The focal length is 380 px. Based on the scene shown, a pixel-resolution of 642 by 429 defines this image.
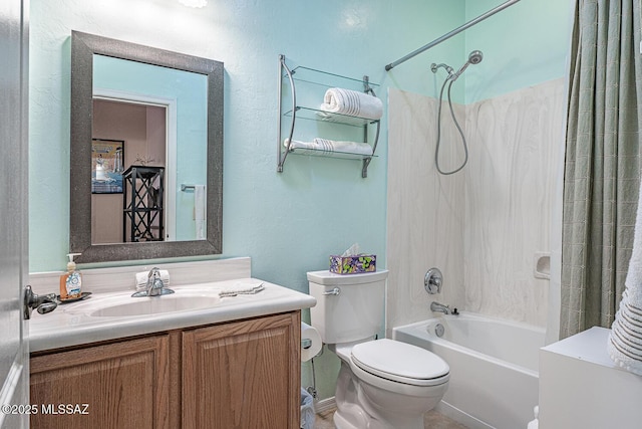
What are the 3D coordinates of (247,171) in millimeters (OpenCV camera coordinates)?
(-371, -217, 1921)

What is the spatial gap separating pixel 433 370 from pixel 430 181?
1367 mm

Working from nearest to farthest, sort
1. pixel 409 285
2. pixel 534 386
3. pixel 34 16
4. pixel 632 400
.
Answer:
pixel 632 400
pixel 34 16
pixel 534 386
pixel 409 285

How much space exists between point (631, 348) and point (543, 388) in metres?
0.32

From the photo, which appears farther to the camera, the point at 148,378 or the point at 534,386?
the point at 534,386

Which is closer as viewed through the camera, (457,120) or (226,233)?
(226,233)

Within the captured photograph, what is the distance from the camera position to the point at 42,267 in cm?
146

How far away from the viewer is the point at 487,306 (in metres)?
2.69

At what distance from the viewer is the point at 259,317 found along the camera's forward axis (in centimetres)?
138

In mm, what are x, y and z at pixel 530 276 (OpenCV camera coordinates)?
(1343, 399, 2453)

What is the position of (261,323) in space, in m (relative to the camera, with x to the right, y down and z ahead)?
(-0.22, 0.39, 1.38)

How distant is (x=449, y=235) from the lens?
275 centimetres

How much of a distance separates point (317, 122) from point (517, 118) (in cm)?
137

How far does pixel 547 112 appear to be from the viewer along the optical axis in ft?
7.78

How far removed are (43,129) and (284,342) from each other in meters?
1.22

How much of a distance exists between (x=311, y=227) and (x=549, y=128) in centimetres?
160

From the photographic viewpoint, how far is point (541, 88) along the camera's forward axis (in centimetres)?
240

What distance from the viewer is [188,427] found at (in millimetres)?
1238

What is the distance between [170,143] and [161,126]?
8 centimetres

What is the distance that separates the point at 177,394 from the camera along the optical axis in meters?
1.22

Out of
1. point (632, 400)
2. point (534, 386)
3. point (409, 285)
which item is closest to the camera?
point (632, 400)

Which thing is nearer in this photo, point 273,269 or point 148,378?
point 148,378

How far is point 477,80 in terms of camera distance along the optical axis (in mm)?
2760
